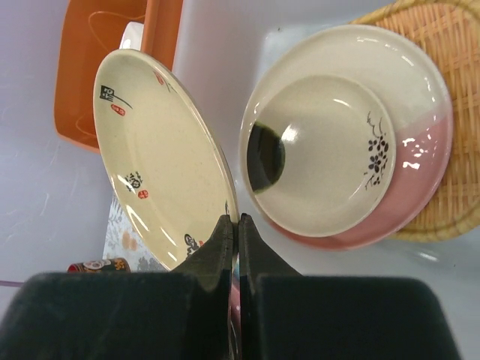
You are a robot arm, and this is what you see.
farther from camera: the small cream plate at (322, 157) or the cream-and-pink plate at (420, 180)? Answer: the small cream plate
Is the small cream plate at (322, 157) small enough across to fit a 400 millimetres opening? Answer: yep
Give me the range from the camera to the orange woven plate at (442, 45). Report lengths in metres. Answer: 0.218 metres
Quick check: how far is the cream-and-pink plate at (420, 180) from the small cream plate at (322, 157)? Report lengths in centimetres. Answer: 8.7 centimetres
